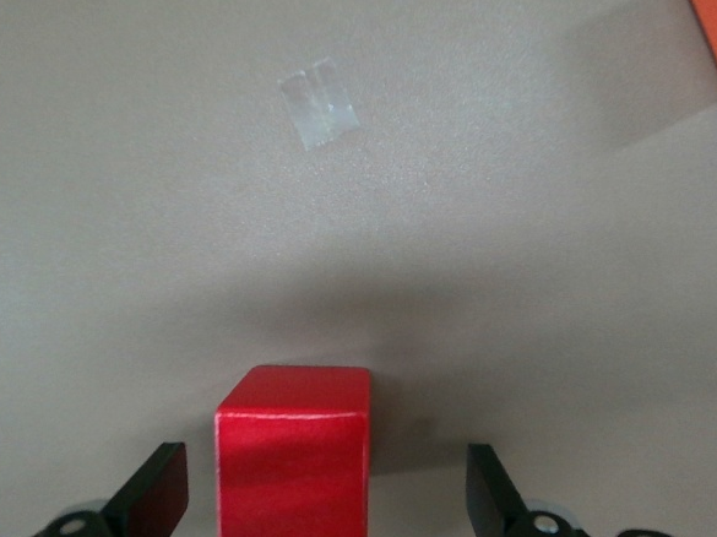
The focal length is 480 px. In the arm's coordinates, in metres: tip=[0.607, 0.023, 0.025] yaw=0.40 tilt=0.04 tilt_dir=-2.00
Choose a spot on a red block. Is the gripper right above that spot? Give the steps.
Red block: pixel (293, 426)
Spot straight below the gripper: (328, 454)
Gap right in the picture ~ -0.009 m
Gap up in the picture ~ 0.017 m
Picture right, in the arm's axes = (cos(yaw), sin(yaw)) = (cos(0.40), sin(0.40)) = (0.921, 0.389)
Picture up, in the arm's axes = (-sin(yaw), cos(yaw)) = (-0.389, 0.921)
Move = gap right * picture right + gap up * picture up = -0.009 * (0.921, 0.389) + 0.017 * (-0.389, 0.921) = (-0.015, 0.012) m
New position = tip + move = (0.607, 0.023) + (-0.015, 0.012) = (0.592, 0.035) m
Length of the move = sqrt((-0.015)**2 + 0.012**2) = 0.019 m
Lined up (within 0.02 m)? 0.019 < 0.02, so yes
